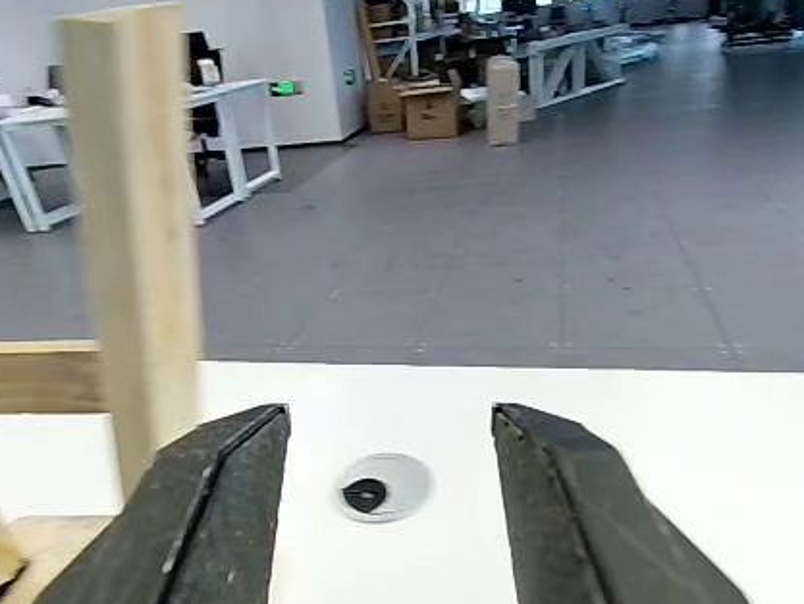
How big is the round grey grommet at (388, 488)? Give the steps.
Real span ≈ 4.9 cm
Endpoints: (336, 488), (430, 488)
Span in pixels = 430 - 336 = 94 px
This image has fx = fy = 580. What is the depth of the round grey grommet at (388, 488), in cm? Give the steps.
Distance = focal length * real span / span in pixels = 580 * 4.9 / 94 = 30.2 cm
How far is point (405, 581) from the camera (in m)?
0.25
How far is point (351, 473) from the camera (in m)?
0.31
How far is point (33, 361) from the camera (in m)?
0.20
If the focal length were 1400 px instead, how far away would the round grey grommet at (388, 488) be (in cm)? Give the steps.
Distance = focal length * real span / span in pixels = 1400 * 4.9 / 94 = 73.0 cm
